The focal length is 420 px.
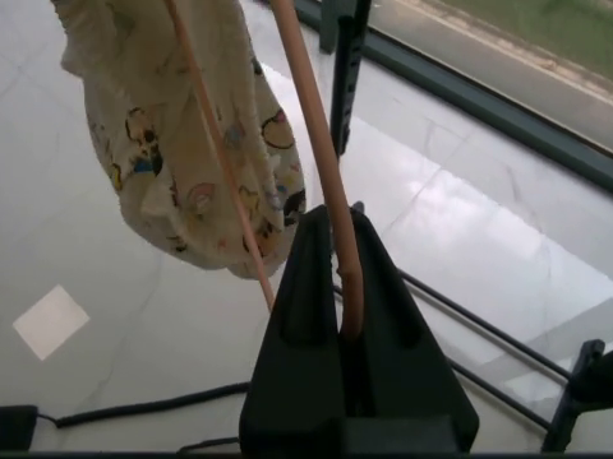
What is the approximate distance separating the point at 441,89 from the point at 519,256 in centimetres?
51.2

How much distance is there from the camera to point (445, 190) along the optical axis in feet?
3.42

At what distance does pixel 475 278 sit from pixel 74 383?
923mm

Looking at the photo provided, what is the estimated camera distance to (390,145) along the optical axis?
3.633 ft

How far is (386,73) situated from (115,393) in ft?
3.62

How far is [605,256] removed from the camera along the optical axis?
3.112 ft

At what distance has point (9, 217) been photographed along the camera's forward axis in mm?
1053

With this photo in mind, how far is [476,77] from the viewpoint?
3.808ft

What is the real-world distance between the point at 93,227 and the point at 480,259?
95.4 cm

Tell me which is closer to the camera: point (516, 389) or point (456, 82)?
point (516, 389)

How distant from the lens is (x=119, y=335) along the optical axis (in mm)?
932

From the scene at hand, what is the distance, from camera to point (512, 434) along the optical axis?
31.91 inches

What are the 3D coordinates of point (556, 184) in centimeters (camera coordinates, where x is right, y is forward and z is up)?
(62.2, 103.7, 11.3)

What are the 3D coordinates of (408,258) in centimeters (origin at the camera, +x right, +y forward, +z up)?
(23.7, 97.4, -6.7)

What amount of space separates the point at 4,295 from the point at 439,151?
114.7cm

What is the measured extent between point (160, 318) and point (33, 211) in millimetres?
468

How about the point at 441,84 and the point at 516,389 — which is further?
the point at 441,84

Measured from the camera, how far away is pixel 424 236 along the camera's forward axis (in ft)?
3.26

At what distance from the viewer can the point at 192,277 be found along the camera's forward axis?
0.99m

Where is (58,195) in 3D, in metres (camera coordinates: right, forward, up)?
(-0.664, 1.080, 0.091)

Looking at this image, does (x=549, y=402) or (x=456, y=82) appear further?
(x=456, y=82)
